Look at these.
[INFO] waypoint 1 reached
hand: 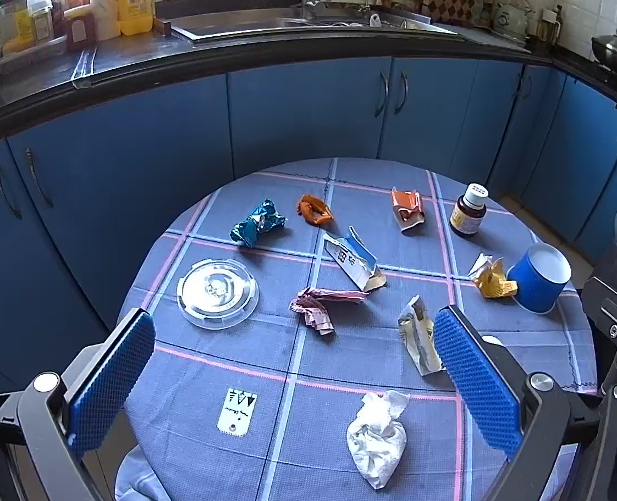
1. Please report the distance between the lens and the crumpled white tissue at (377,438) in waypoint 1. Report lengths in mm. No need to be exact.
240 millimeters
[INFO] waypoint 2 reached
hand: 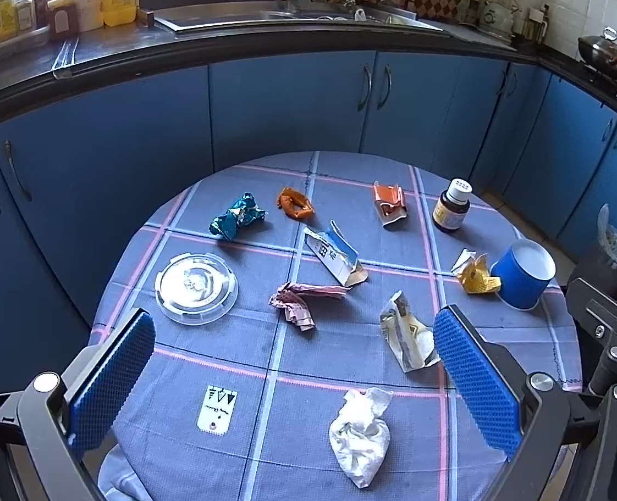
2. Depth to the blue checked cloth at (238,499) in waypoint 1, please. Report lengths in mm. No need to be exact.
214 millimeters
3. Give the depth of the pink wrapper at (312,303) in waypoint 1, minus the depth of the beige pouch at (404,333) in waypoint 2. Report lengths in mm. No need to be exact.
46 millimeters
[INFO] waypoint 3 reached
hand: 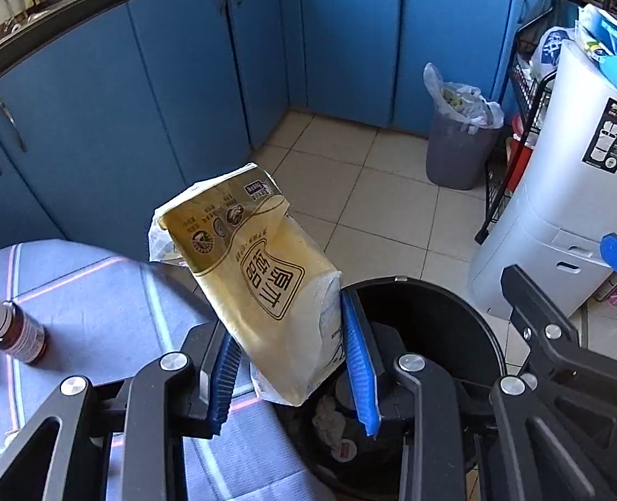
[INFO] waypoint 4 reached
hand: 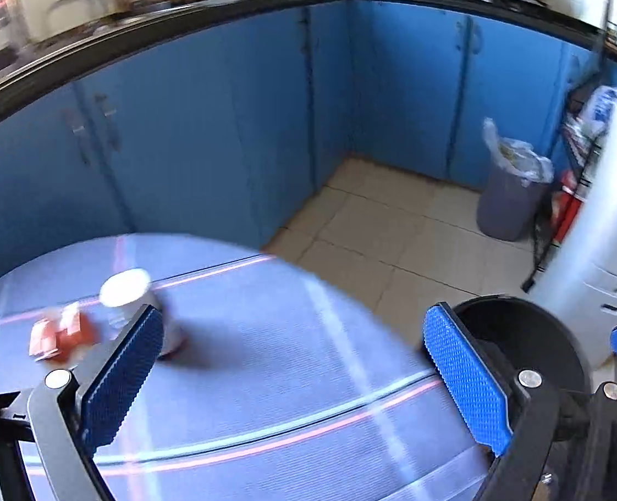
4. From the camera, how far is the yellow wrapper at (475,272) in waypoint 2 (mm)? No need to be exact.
380 millimeters
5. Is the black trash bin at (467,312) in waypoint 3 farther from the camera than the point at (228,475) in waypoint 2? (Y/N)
Y
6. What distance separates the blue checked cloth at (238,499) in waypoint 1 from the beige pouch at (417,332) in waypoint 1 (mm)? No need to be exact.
213 millimeters
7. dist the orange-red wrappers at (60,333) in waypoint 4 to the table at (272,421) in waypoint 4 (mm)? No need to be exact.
180 millimeters
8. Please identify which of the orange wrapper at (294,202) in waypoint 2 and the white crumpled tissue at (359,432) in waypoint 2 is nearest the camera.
the white crumpled tissue
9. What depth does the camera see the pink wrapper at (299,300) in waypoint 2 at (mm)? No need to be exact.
336 millimeters
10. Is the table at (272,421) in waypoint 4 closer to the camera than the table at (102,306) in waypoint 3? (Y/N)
Y
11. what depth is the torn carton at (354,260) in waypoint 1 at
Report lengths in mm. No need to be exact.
377 millimeters
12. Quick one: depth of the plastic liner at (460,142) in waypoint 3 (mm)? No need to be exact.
971 millimeters
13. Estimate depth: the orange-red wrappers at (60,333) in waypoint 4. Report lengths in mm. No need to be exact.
215 millimeters
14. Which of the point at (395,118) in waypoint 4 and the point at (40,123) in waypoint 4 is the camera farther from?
the point at (395,118) in waypoint 4
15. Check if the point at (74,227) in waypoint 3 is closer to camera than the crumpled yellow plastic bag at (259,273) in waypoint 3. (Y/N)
N
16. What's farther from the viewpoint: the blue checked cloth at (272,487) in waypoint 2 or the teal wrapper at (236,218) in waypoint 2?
the teal wrapper
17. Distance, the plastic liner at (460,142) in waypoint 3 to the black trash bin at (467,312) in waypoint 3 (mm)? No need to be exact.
839 millimeters
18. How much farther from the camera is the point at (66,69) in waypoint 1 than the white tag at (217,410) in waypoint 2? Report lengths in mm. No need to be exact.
145 millimeters
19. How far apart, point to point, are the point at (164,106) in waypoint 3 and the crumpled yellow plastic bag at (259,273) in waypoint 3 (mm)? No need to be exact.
797 millimeters
